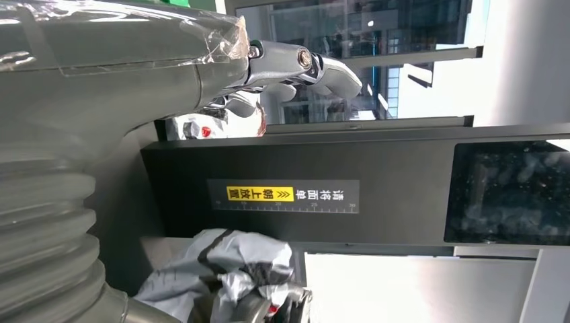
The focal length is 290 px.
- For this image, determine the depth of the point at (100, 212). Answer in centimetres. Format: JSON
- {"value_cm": 31.8}
